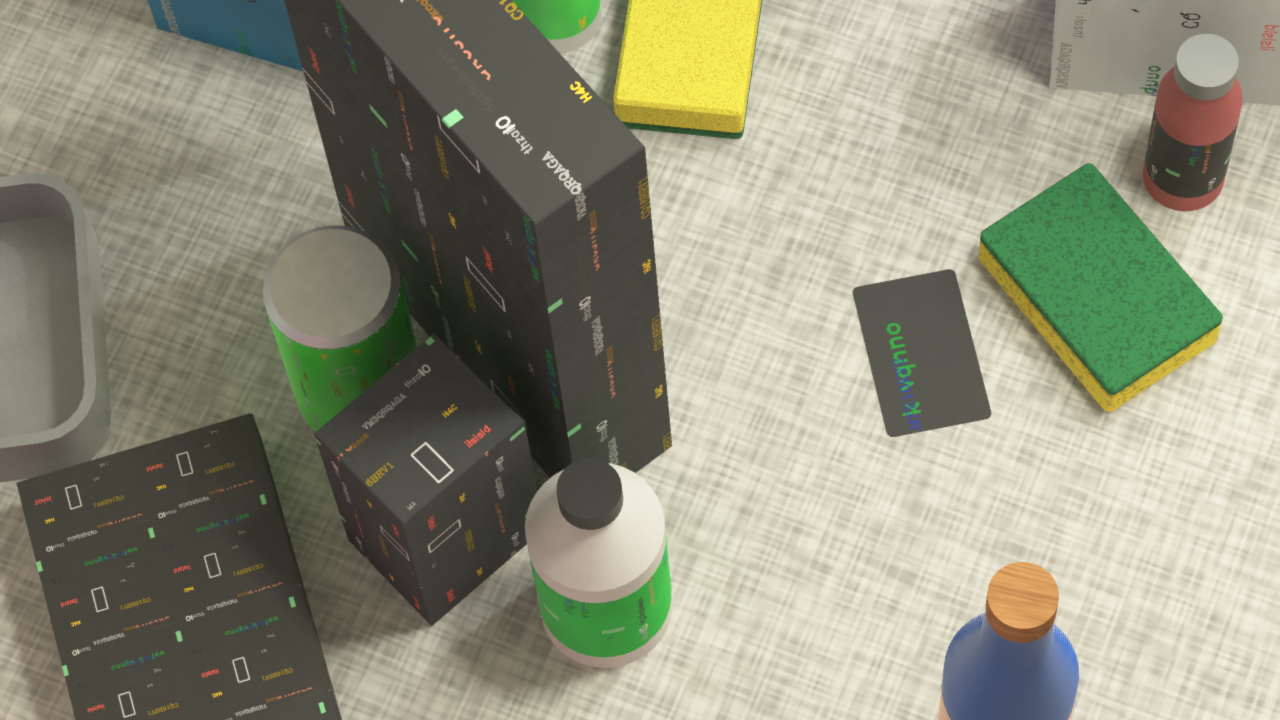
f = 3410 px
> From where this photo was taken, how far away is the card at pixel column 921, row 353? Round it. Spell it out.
one hundred seventy-three centimetres
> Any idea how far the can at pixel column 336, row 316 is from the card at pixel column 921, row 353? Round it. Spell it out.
thirty-one centimetres
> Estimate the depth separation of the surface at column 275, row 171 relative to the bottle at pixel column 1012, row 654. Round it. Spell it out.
thirty-four centimetres
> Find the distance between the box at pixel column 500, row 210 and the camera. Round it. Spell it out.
one hundred forty-six centimetres
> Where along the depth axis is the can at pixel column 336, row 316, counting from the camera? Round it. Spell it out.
one hundred sixty-two centimetres
